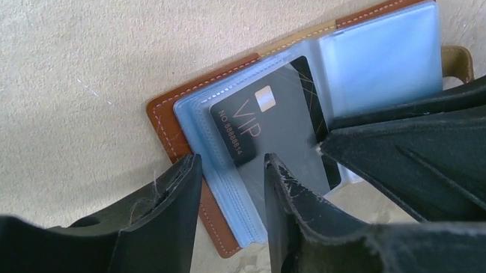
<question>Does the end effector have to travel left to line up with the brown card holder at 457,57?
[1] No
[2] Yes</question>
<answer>1</answer>
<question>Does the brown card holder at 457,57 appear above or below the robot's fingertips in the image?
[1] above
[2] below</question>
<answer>1</answer>
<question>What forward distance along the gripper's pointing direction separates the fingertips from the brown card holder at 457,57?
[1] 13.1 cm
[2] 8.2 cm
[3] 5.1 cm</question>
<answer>2</answer>
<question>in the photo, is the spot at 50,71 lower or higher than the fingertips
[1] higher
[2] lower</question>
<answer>1</answer>
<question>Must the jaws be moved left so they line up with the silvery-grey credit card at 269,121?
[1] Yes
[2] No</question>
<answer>2</answer>
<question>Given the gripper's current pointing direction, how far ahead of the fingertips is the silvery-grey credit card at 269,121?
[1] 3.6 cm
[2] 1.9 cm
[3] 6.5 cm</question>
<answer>2</answer>
